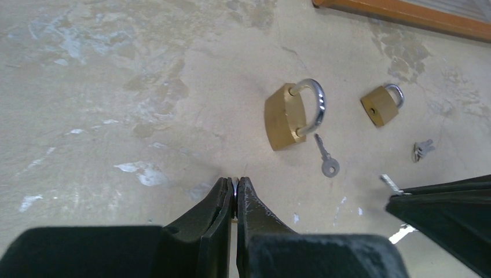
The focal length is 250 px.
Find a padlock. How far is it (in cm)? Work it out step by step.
Location: (289, 128)
Endpoints: (288, 83), (302, 141)
Size in the image = sqrt((302 - 288)^2 + (141 - 83)^2) = 60 px
Physical size ≈ 4.7 cm
Distance = focal length * physical size / size in the image = 250 * 4.7 / 60 = 19.6 cm
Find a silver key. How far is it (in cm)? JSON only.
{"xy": [329, 168], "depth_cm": 23.8}
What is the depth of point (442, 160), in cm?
29.6
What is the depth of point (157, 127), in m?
0.19
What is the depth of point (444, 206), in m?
0.17
